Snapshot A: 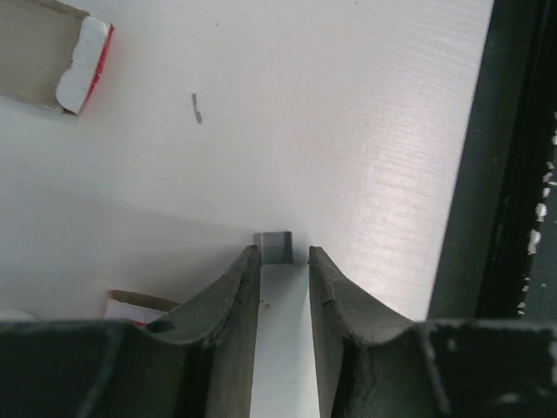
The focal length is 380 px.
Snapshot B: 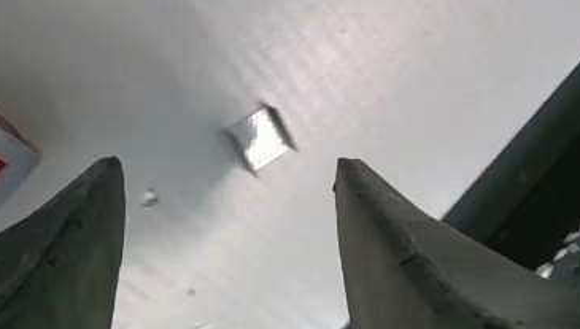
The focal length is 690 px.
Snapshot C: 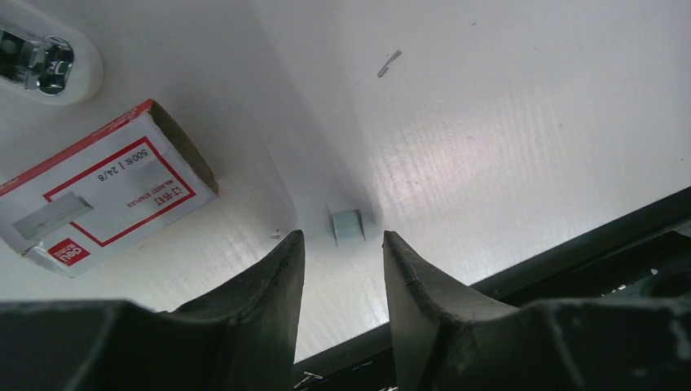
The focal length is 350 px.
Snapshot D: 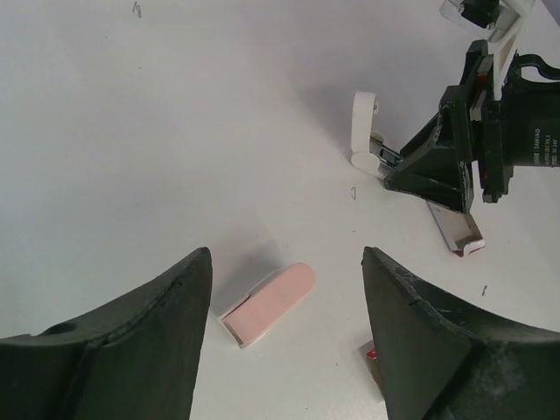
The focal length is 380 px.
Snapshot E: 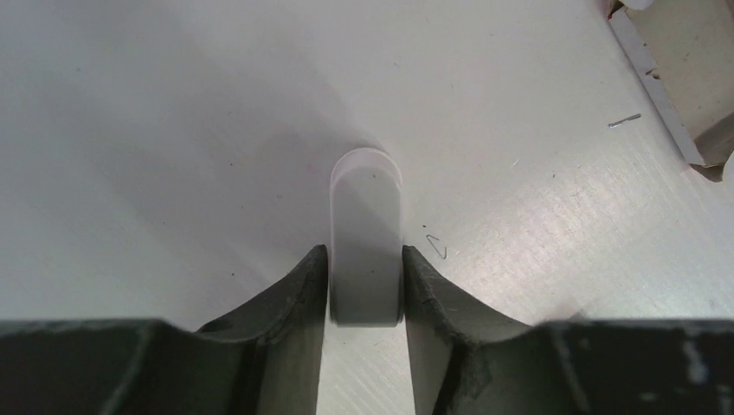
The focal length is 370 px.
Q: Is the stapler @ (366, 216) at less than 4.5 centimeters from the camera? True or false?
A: false
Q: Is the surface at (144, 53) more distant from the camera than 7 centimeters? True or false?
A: true
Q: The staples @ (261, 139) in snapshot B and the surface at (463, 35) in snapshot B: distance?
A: 6.6 centimeters
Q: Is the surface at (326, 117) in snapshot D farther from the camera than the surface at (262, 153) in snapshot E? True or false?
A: true
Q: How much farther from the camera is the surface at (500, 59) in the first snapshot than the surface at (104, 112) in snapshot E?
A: 2.7 centimeters
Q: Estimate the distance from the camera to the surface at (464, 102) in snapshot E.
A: 14.2 centimeters
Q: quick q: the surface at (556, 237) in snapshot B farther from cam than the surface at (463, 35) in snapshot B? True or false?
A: true
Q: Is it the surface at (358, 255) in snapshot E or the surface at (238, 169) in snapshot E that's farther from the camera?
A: the surface at (238, 169) in snapshot E
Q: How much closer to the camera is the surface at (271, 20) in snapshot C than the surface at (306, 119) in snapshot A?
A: 3.3 centimeters
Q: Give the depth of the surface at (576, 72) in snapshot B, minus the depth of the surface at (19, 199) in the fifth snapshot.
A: 6.6 centimeters
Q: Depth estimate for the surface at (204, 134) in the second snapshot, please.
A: 17.1 centimeters
